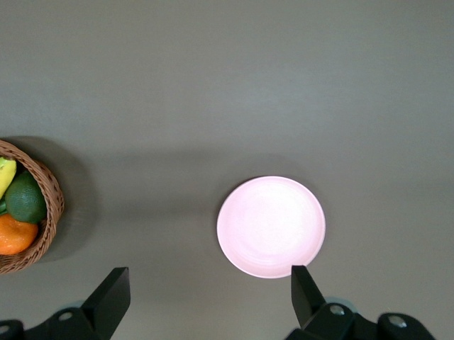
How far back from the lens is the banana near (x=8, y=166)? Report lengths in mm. Looks like 433mm.
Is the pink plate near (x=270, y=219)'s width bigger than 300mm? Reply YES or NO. NO
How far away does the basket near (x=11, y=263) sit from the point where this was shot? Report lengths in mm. It's about 480mm away.
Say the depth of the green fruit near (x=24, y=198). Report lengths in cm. Close to 44.9cm.
